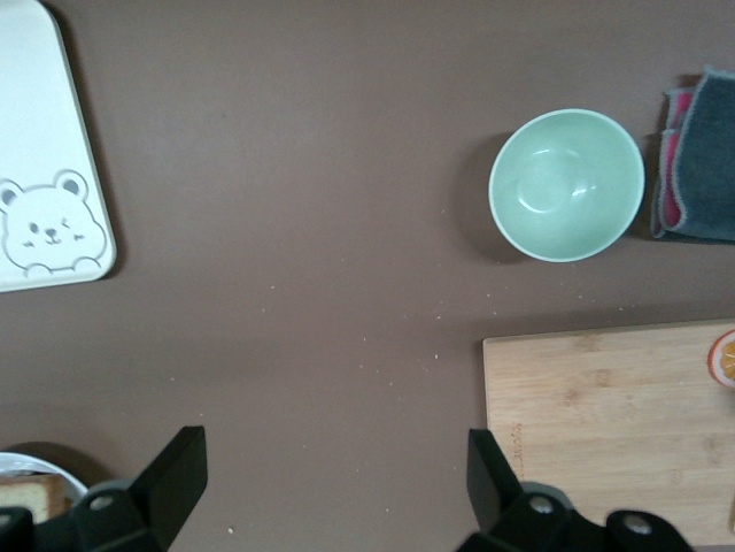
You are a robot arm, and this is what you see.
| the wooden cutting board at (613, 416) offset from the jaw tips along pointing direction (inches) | 10.0 |
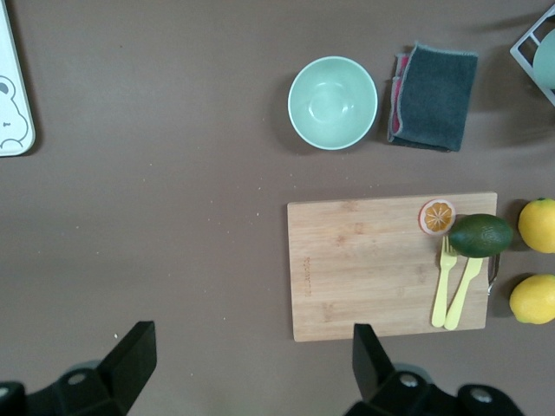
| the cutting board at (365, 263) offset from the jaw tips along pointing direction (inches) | 14.4 |
